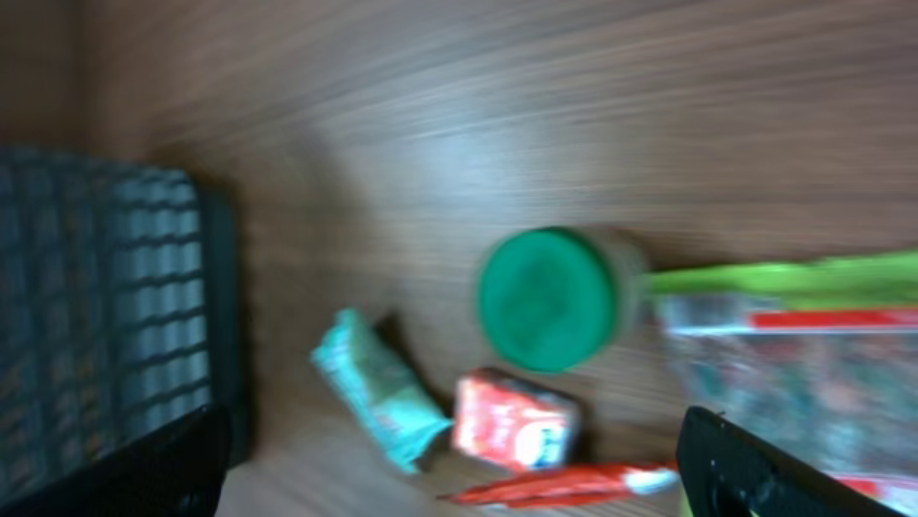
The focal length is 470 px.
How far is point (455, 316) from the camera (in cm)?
33.9
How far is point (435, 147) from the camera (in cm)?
33.6
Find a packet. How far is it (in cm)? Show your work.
Location: (367, 374)
Edge pixels: (330, 329), (427, 448)
Span in the image = sqrt((427 - 330)^2 + (448 - 329)^2) = 154 px
Physical span ≈ 11.5 cm
Distance = focal length * physical span / span in the image = 470 * 11.5 / 154 = 35.1 cm
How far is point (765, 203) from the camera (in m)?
0.228
